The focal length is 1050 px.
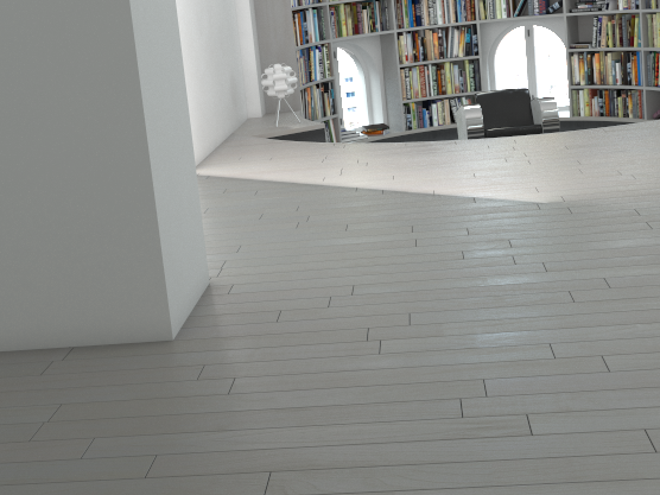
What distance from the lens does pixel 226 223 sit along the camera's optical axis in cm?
551

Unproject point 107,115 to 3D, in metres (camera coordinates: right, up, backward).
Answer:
(-0.77, 0.45, -3.58)

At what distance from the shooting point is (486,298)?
389cm

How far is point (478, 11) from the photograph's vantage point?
11590mm

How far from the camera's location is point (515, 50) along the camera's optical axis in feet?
114

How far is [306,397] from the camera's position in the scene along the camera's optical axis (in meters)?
3.16

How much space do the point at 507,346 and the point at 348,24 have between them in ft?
26.2

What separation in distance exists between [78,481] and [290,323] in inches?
48.3

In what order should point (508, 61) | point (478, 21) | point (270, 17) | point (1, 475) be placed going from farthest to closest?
point (508, 61) → point (478, 21) → point (270, 17) → point (1, 475)

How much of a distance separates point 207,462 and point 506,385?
2.96ft

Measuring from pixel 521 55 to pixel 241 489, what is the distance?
3349 cm

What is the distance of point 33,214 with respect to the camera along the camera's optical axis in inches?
145

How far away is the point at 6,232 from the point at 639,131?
4.65m

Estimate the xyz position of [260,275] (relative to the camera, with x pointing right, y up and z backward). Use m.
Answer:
(-0.29, -0.12, -4.48)

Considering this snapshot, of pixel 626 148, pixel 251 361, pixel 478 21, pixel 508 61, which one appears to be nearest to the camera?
pixel 251 361

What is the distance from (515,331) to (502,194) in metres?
2.13

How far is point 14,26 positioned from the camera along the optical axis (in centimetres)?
352

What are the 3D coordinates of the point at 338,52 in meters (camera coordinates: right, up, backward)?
(0.27, 5.89, -31.52)

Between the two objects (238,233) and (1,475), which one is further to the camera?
(238,233)

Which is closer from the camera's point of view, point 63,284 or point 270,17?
point 63,284

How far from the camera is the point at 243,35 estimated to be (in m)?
9.54

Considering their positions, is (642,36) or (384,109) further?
(384,109)

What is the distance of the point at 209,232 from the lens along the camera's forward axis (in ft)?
17.6
